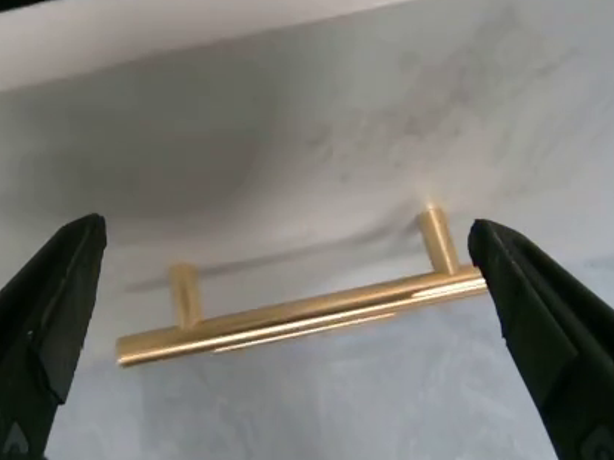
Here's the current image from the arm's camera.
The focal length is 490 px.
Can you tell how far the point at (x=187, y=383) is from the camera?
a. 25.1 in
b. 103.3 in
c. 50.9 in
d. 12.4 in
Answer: a
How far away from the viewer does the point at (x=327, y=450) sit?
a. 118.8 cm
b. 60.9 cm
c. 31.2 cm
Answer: b
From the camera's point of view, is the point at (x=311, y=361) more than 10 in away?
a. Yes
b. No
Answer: a
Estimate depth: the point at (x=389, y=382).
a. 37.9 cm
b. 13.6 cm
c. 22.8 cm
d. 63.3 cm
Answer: d
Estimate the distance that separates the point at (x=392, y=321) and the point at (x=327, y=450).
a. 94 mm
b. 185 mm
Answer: b
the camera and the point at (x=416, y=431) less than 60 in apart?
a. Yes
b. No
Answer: a
